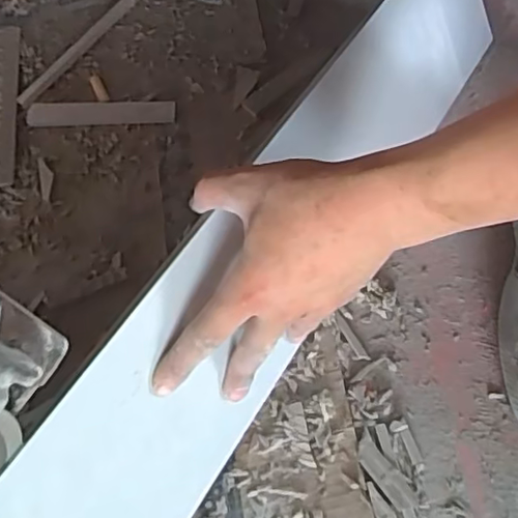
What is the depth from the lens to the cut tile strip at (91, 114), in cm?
52.1
